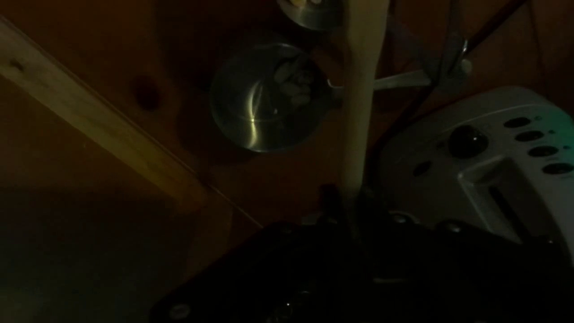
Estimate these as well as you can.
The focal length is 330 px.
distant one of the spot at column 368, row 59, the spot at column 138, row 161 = spot at column 138, row 161
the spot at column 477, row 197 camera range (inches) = 9
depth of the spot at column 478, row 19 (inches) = 9
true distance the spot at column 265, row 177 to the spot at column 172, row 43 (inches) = 6
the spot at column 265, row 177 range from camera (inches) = 13
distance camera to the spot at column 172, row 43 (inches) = 10
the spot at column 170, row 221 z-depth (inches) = 11
